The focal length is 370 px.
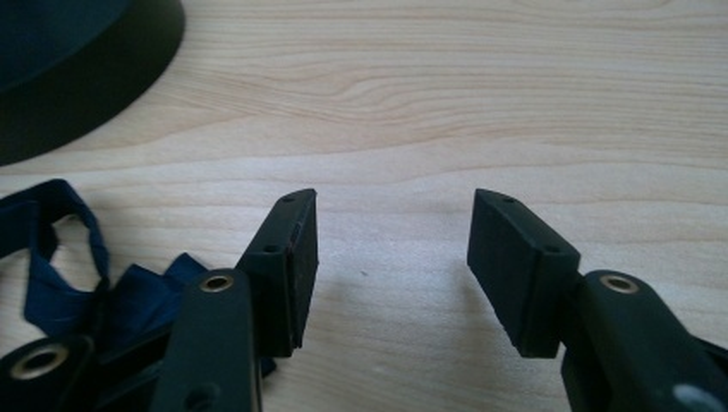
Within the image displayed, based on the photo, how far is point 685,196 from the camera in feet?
0.41

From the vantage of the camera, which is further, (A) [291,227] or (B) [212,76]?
(B) [212,76]

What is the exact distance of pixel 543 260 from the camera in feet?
0.23

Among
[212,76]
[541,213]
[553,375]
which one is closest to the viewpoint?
[553,375]

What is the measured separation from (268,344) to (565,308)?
0.191 ft

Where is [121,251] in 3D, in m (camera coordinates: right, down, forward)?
(-0.084, 0.015, 0.128)

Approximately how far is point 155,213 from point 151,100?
0.203 ft

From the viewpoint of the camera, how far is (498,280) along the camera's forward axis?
0.09 metres

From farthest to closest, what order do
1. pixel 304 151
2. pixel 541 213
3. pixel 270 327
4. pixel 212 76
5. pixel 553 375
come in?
pixel 212 76 → pixel 304 151 → pixel 541 213 → pixel 553 375 → pixel 270 327

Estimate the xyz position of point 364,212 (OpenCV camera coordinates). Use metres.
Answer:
(0.001, 0.002, 0.129)

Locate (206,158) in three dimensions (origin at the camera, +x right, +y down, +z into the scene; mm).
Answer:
(-61, -19, 147)

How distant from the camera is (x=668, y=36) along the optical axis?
162mm

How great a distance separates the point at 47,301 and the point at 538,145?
160 millimetres

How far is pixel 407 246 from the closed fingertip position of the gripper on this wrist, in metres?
0.01

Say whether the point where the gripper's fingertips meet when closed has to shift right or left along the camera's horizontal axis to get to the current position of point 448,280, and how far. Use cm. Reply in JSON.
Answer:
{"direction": "right", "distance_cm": 1.8}

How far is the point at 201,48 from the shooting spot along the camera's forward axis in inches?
7.17

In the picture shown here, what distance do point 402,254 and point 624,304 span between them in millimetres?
66

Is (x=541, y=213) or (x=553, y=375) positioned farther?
(x=541, y=213)

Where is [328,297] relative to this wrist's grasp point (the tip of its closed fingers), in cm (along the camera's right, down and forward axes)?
(-1.9, 2.0, 0.3)

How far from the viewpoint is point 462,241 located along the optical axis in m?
0.12

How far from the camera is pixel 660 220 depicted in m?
0.12

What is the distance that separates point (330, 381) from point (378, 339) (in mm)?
18

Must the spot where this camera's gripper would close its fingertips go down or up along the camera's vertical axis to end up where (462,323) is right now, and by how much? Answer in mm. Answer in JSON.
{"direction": "down", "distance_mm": 26}

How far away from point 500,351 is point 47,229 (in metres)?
0.15

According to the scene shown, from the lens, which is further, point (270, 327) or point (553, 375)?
point (553, 375)

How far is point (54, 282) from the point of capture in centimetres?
9.6

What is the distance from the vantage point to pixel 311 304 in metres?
0.11
